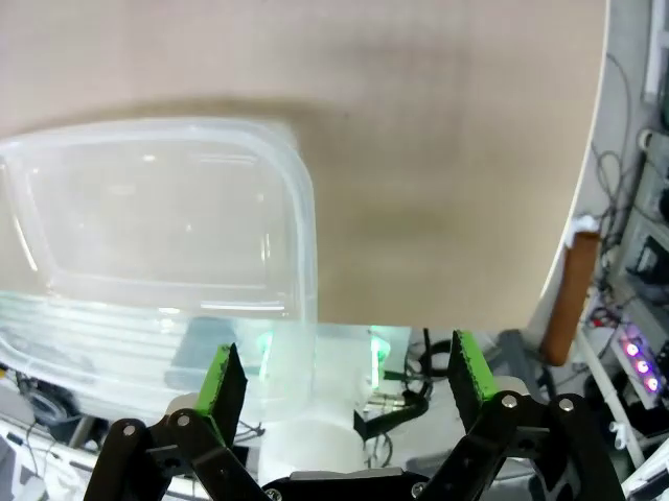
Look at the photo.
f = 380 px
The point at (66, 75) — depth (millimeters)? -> roughly 216 millimeters
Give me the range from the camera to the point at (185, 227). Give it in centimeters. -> roughly 28.5 centimeters
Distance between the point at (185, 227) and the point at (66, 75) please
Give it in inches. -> roughly 6.4 inches
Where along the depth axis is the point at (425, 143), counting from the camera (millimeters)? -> roughly 243 millimeters
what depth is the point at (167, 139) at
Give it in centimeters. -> roughly 24.6 centimeters
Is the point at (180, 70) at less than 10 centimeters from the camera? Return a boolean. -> false
